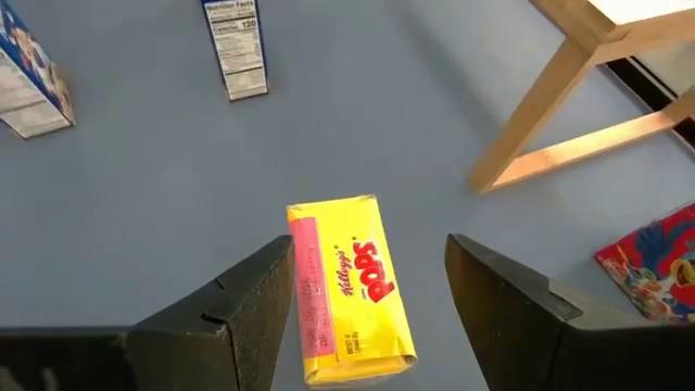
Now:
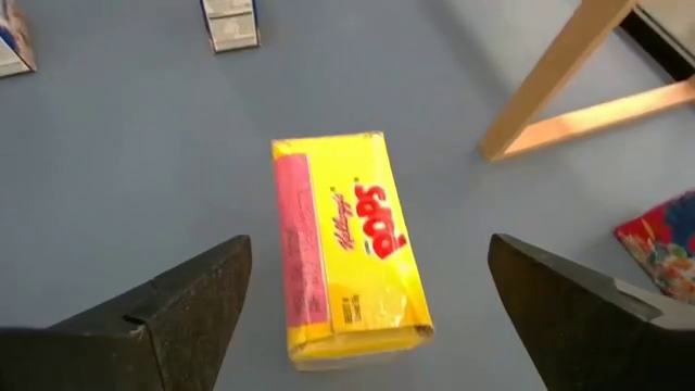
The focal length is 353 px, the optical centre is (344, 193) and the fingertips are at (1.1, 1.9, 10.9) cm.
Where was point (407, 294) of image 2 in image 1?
[396, 330]
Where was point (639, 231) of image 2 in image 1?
[615, 256]
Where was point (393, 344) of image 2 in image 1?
[385, 370]
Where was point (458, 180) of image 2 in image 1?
[450, 212]
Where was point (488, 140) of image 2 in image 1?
[477, 174]
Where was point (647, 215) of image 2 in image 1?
[621, 242]
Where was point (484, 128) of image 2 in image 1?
[474, 162]
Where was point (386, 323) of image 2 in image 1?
[379, 353]
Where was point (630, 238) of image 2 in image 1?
[608, 262]
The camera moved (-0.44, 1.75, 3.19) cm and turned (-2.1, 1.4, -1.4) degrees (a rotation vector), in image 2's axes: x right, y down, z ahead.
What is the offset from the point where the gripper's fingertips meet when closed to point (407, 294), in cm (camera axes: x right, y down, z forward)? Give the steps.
Same point in image 1: (396, 330)
Lens distortion: small
With the camera's turn undone = (396, 330) rotated by (2.1, -1.4, 1.4) degrees = (383, 316)
Shift in x = 383 - 407 = -24 px
Pixels from centre = 383 - 344 = 39 px
Depth = (focal length × move right - pixels from centre × move ahead) / shift = (353 × (-0.44) - 39 × 3.19) / (-24) = (-155.32 - 124.41) / (-24) = -279.73 / (-24) = 11.7 cm
Right of the camera = (x - centre x) × depth / focal length = (407 - 344) × 11.7 / 353 = 2.1 cm
Down from the camera = (y - centre y) × depth / focal length = (294 - 193) × 11.7 / 353 = 3.3 cm
Offset = (right, down, depth) - fingertips = (2.1, 3.3, 11.7) - (1.1, 1.9, 10.9) = (1.0, 1.4, 0.8) cm
Between the fingers? maybe
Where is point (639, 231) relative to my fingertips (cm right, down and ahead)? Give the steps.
Same point in image 1: (615, 256)
Lens distortion: small
With the camera's turn undone = (615, 256) rotated by (2.1, -1.4, 1.4) degrees = (599, 248)
Shift in x = 599 - 639 = -40 px
Pixels from centre = 599 - 344 = 255 px
Depth = (focal length × move right - pixels from centre × move ahead) / shift = (353 × (-0.44) - 255 × 3.19) / (-40) = (-155.32 - 813.45) / (-40) = -968.77 / (-40) = 24.2 cm
Right of the camera ≈ 20.5 cm
Down from the camera ≈ 2.7 cm
Offset = (right, down, depth) - fingertips = (20.5, 2.7, 24.2) - (1.1, 1.9, 10.9) = (19.4, 0.8, 13.3) cm
Between the fingers? no
